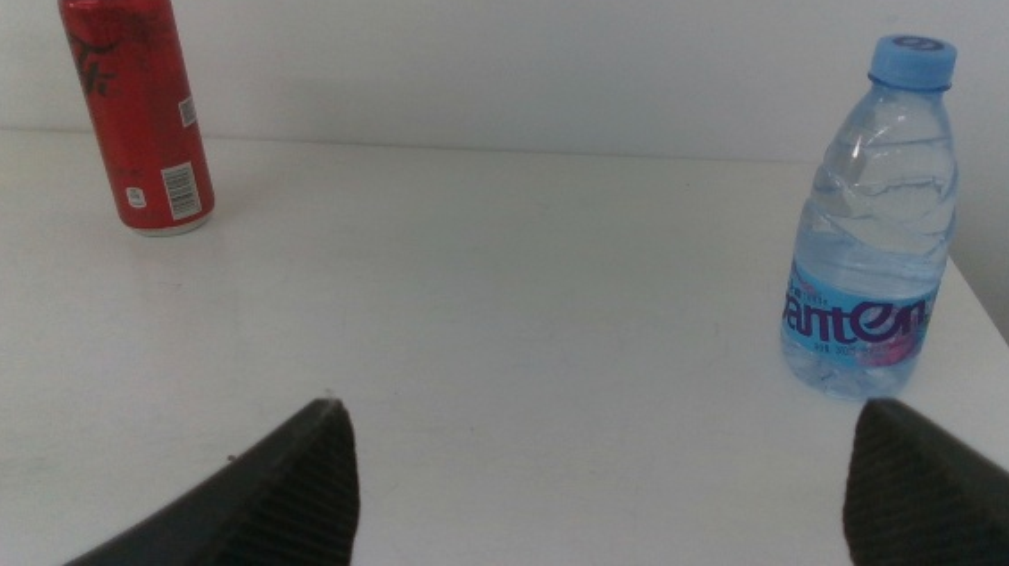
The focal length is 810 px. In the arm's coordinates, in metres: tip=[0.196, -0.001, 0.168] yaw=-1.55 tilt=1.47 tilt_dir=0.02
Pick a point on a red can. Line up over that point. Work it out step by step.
Red can: at (118, 18)
Going straight down, the gripper lands: below the picture
Gap right in the picture ~ -0.247 m
Gap up in the picture ~ 0.356 m
Picture right, in the arm's axes = (cos(yaw), sin(yaw)) = (cos(-1.55), sin(-1.55)) = (0.021, -1.000)
Picture up, in the arm's axes = (-sin(yaw), cos(yaw)) = (1.000, 0.021)
Move = gap right * picture right + gap up * picture up = -0.247 * (0.021, -1.000) + 0.356 * (1.000, 0.021) = (0.351, 0.254) m
Target = tip + move = (0.196, -0.001) + (0.351, 0.254) = (0.547, 0.253) m
Distance to move = sqrt(0.351**2 + 0.254**2) = 0.433 m
Lined up to begin with (within 0.02 m)? 0.433 >= 0.02, so no
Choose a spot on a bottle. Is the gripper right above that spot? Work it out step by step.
Bottle: at (875, 220)
Going straight down, the gripper lands: below the picture
Gap right in the picture ~ 0.131 m
Gap up in the picture ~ 0.226 m
Picture right, in the arm's axes = (cos(yaw), sin(yaw)) = (cos(-1.55), sin(-1.55)) = (0.021, -1.000)
Picture up, in the arm's axes = (-sin(yaw), cos(yaw)) = (1.000, 0.021)
Move = gap right * picture right + gap up * picture up = 0.131 * (0.021, -1.000) + 0.226 * (1.000, 0.021) = (0.229, -0.126) m
Target = tip + move = (0.196, -0.001) + (0.229, -0.126) = (0.425, -0.127) m
Distance to move = sqrt(0.229**2 + (-0.126)**2) = 0.261 m
Lined up (within 0.02 m)? 0.261 >= 0.02, so no
